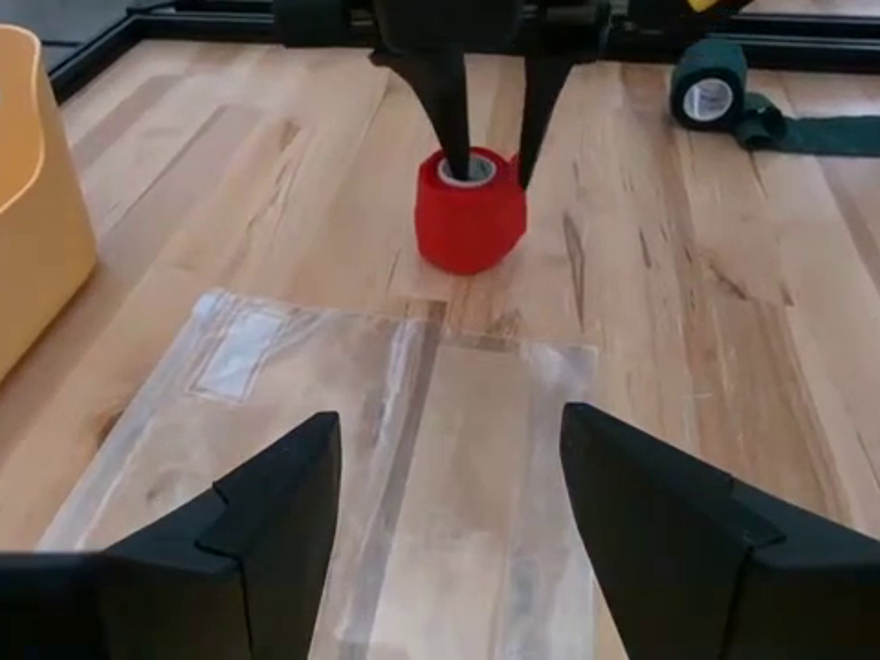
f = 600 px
- If the core were pushed straight away from the dark green bandage, which way would it move from the camera's view, right or left?
- left
- Which side should I shove the dark green bandage from, right or left, so it slides out of the frame across the closer side edge?
- left
- If objects were handed over in order from the top of the image to the bottom, which of the red bandage roll or the dark green bandage would be handed over last?
- the red bandage roll
